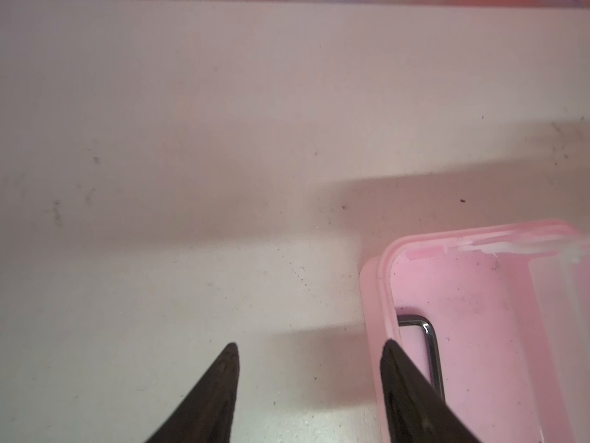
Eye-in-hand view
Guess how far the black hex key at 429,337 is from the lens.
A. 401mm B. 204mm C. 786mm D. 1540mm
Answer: B.
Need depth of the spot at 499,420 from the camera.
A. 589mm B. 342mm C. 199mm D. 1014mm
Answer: C.
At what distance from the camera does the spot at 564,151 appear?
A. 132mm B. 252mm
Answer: B.
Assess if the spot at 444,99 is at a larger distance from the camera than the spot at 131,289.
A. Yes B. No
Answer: A.
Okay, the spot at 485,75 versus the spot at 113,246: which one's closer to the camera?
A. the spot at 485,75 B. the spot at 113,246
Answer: B.
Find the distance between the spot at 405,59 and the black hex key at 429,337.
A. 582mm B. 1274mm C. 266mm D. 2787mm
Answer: C.
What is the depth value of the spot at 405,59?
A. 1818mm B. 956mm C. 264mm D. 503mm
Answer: C.
